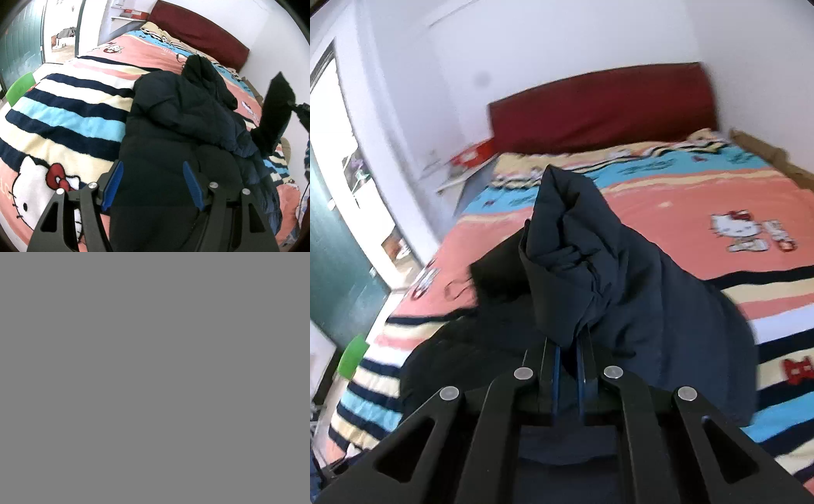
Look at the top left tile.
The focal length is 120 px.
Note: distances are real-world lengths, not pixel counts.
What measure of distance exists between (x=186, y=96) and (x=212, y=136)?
10.8cm

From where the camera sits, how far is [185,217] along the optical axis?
0.376 feet

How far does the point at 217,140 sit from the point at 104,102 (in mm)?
271

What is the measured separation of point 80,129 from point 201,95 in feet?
0.964

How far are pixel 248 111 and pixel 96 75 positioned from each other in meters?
0.918

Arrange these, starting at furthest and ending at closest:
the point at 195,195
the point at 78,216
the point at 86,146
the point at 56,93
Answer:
the point at 56,93
the point at 86,146
the point at 78,216
the point at 195,195

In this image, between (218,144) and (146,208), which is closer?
(146,208)

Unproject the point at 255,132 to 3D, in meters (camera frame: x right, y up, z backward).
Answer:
(0.457, -0.010, -0.388)

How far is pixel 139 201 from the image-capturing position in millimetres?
122

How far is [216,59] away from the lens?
1259 mm

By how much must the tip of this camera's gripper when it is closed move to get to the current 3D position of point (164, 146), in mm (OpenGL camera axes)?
(17, 9, -58)

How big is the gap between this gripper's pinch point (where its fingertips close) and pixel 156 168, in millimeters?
32

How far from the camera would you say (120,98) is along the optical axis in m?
0.277

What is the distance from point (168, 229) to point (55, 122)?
26.4 centimetres

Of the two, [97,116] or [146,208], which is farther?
[97,116]

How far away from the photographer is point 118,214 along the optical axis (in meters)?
0.107

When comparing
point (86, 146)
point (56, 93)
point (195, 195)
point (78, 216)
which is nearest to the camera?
point (195, 195)

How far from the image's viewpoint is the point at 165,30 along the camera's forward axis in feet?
3.529

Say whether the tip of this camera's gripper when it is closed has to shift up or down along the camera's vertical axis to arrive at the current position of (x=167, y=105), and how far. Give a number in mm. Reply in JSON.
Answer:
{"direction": "up", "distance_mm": 85}

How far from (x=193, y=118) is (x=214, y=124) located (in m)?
0.067

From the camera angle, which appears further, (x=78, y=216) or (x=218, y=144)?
(x=218, y=144)

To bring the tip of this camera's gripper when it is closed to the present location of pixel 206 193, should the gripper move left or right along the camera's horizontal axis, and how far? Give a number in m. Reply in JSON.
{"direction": "right", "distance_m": 0.036}

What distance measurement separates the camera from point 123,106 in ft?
0.863

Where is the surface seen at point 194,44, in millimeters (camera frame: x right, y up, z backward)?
(524, 1111, -1164)

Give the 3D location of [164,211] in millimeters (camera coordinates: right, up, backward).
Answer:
(13, -96, -118)

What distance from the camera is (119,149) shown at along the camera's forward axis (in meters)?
0.193

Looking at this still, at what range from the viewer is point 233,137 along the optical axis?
27.4 cm
